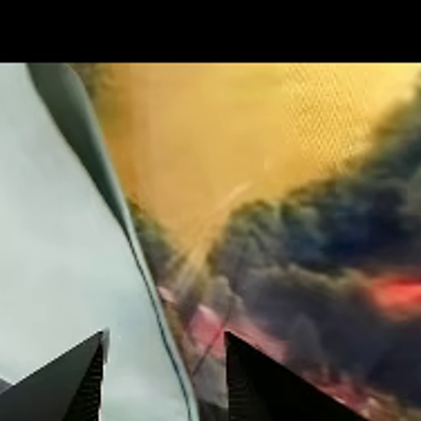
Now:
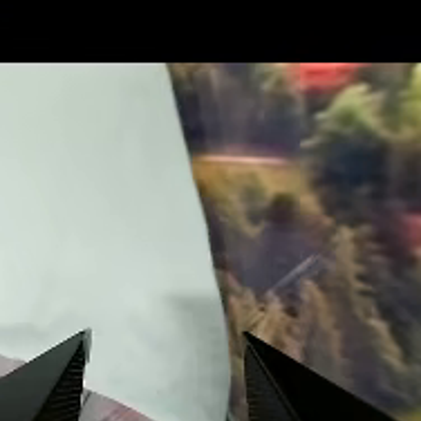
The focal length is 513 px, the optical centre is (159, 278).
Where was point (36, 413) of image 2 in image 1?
on the gripper
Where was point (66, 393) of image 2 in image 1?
on the gripper
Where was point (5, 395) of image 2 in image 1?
on the gripper
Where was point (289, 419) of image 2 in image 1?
on the gripper
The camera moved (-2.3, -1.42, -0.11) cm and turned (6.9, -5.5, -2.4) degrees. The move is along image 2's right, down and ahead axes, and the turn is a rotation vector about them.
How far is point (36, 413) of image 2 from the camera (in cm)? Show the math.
Same point in image 1: it moves with the camera, so can't triangulate
Depth by eye ~ 14.5 cm
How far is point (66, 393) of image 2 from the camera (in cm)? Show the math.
Same point in image 1: it moves with the camera, so can't triangulate
Depth by eye ~ 17.3 cm
